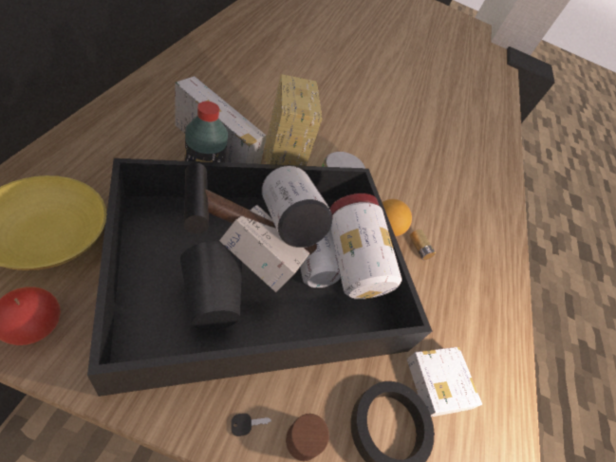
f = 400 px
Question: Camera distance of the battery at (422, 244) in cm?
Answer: Depth: 68.6 cm.

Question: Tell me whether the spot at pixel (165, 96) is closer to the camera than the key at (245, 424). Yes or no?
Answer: no

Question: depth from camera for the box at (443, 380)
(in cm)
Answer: Estimated at 53.9 cm.

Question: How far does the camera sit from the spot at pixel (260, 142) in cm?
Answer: Approximately 64.8 cm.

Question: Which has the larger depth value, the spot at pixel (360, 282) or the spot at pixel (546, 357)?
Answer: Probably the spot at pixel (546, 357).

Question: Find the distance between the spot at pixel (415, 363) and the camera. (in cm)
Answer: It's roughly 55.4 cm from the lens.

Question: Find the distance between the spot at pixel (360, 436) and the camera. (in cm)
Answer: About 47.6 cm.

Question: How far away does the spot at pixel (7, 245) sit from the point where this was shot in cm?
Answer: That's 53.0 cm.

